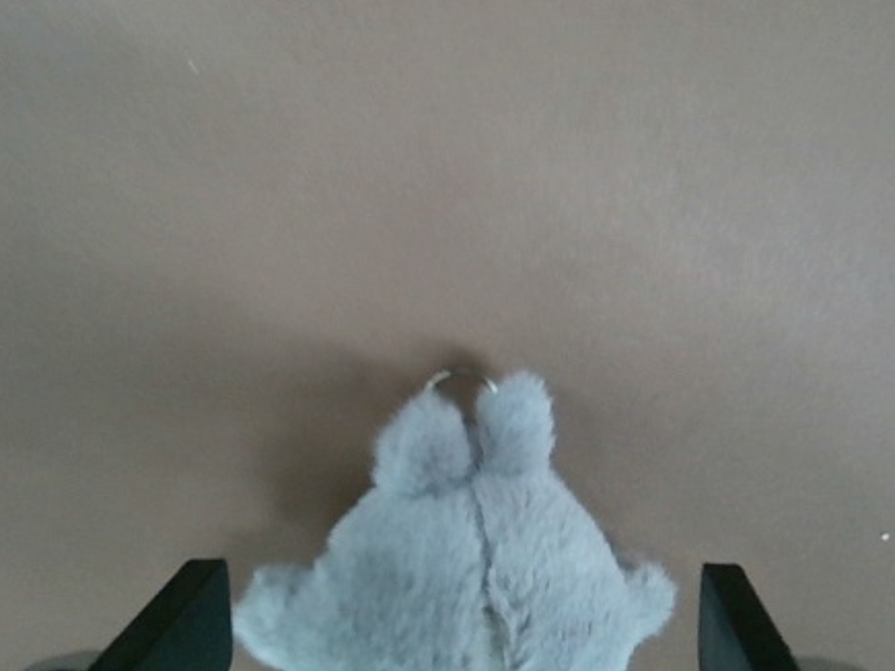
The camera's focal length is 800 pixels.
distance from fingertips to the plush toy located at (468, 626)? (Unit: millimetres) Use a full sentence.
The plush toy located at (468, 626) lies roughly 5 mm from the fingertips.

